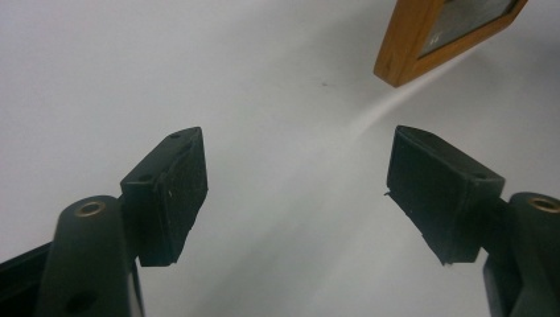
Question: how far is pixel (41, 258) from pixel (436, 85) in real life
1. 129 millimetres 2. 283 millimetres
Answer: 2

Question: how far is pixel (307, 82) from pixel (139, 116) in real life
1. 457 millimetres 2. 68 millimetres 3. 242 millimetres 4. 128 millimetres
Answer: 4

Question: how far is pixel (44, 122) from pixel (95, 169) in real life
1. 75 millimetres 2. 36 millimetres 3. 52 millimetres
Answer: 3

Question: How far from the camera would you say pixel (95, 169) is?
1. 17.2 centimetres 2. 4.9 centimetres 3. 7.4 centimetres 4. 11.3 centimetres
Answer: 1

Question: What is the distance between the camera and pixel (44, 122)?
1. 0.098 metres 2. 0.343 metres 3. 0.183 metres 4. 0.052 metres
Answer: 3

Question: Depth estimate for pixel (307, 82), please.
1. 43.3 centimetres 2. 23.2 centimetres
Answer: 2

